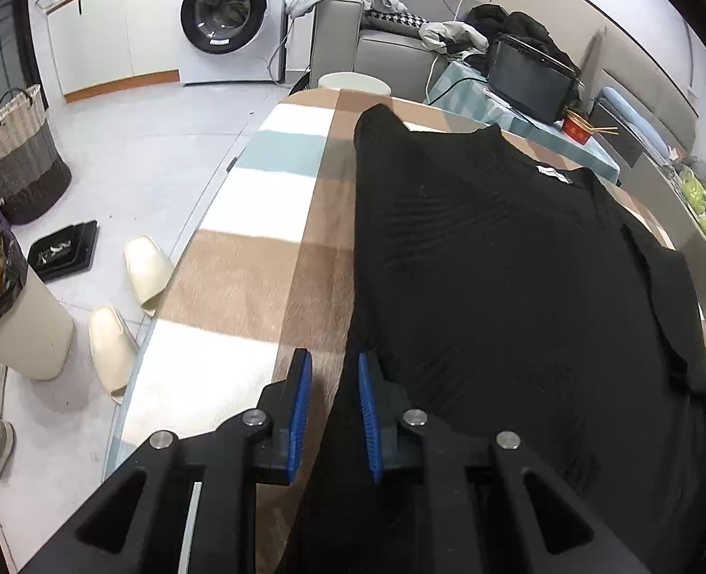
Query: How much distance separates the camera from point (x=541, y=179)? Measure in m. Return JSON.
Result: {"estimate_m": 0.269}
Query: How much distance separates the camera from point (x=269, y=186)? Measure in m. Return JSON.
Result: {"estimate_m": 0.203}
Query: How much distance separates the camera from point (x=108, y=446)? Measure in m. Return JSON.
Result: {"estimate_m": 0.433}
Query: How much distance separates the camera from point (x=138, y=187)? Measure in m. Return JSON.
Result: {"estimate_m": 0.857}
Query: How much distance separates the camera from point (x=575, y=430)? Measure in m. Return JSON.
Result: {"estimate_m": 0.125}
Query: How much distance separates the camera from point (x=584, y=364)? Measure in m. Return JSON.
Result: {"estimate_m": 0.150}
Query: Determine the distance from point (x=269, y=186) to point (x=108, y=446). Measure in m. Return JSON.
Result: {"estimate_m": 0.657}
